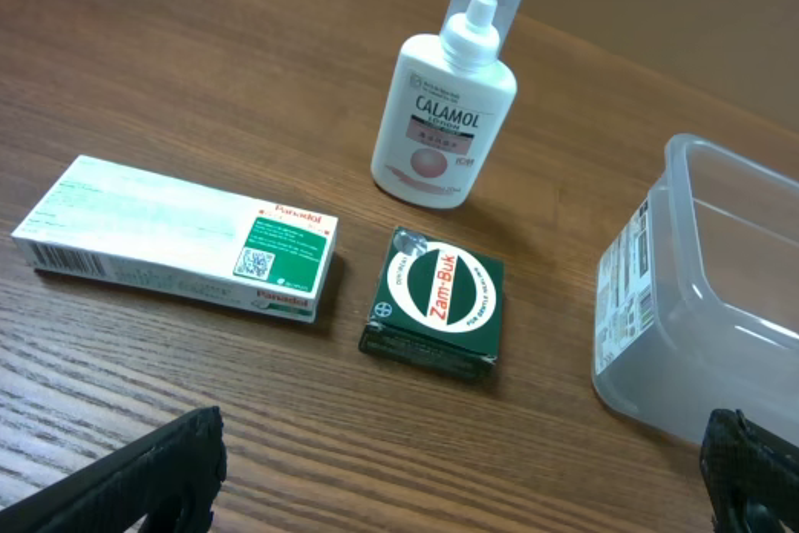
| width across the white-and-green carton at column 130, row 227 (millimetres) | 52 |
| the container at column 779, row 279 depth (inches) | 12.5 |
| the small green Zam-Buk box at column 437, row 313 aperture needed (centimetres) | 6.0 |
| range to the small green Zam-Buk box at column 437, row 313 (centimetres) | 23.2 |
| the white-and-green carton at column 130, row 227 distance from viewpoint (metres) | 0.208 |
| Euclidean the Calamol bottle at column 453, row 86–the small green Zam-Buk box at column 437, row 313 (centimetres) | 11.0 |
